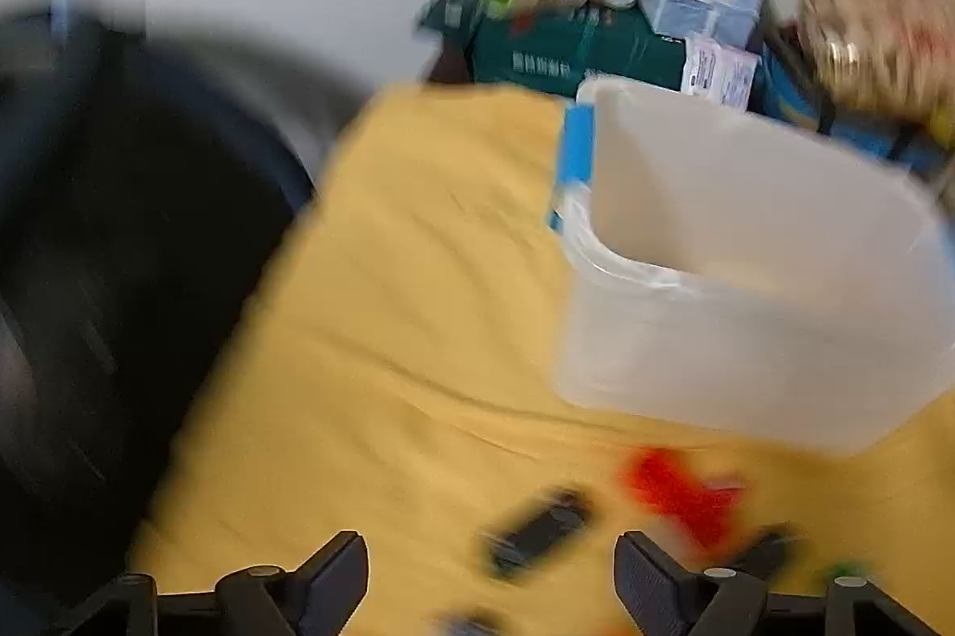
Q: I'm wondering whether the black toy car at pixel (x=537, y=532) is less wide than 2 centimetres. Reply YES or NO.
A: NO
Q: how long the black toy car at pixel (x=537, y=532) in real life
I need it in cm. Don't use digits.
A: eight centimetres
